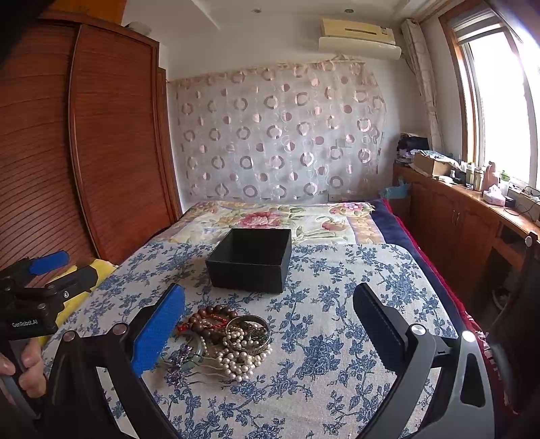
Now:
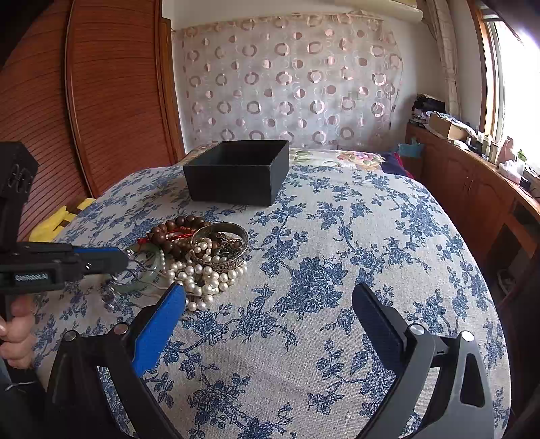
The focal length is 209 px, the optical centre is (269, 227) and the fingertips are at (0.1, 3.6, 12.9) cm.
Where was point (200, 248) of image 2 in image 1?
[234, 335]
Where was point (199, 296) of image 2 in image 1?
[241, 371]
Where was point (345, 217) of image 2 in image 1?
[340, 298]
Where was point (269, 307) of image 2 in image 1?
[291, 374]
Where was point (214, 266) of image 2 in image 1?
[248, 351]
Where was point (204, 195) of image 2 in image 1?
[224, 283]
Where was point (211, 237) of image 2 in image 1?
[241, 326]
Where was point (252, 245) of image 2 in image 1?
[272, 329]
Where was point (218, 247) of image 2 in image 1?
[248, 334]
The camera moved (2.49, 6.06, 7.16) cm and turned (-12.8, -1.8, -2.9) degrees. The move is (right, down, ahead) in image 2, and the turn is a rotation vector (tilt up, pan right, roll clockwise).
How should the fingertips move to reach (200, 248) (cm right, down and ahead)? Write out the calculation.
In image 1: (234, 335)
Lens distortion: large, but it has little effect on this depth
Without the rotation = (234, 335) rotated by (12.8, 1.8, 2.9) degrees = (239, 279)
Shift in x = 239 - 200 = 39 px
Pixels from centre = 239 - 269 = -30 px
Depth = (focal length * move right - pixels from centre * move ahead) / shift = (209 * 2.49 - (-30) * 7.16) / 39 = (520.41 - (-214.8)) / 39 = 735.21 / 39 = 18.9 cm
Right of the camera ~ -6.4 cm
Down from the camera ~ 2.0 cm
From the fingertips = (right, down, depth) - fingertips = (-6.4, 2.0, 18.9) - (0.1, 3.6, 12.9) = (-6.5, -1.6, 6.0) cm
Is that point where the fingertips would close? no
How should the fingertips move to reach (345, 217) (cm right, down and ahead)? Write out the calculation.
In image 1: (340, 298)
Lens distortion: too large to triangulate
Estimated depth ~ 24.4 cm
Right of the camera ~ 9.4 cm
Down from the camera ~ -1.3 cm
From the fingertips = (right, down, depth) - fingertips = (9.4, -1.3, 24.4) - (0.1, 3.6, 12.9) = (9.3, -4.9, 11.5) cm
Is that point where the fingertips would close? no
